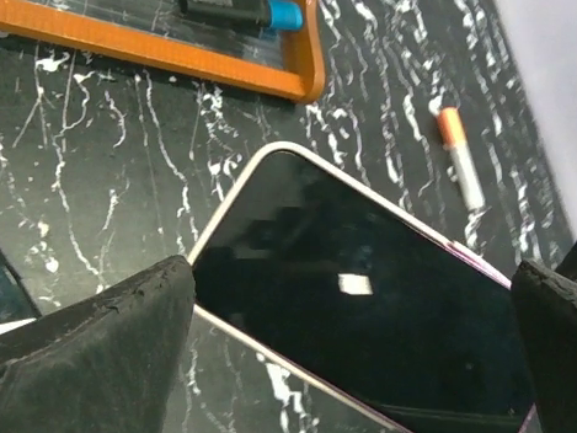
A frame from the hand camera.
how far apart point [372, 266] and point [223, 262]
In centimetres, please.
5.5 cm
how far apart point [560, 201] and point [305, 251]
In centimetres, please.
64.2 cm
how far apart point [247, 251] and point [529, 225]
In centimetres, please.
54.9 cm
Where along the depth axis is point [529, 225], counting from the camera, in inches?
25.3 in
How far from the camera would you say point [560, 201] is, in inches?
28.1 in
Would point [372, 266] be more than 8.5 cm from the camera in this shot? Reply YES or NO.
YES
